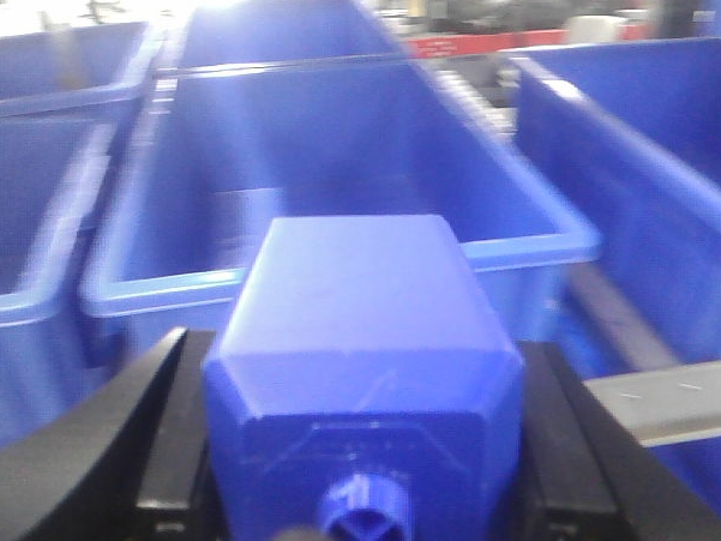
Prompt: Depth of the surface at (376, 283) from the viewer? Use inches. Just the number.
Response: 3.8

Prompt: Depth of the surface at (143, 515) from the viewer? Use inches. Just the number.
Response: 3.1

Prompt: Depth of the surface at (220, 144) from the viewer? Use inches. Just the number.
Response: 31.9

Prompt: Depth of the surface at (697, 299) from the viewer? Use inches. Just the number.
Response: 20.2

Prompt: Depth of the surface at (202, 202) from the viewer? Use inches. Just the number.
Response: 30.0

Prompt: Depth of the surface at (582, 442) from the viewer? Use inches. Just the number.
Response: 3.4

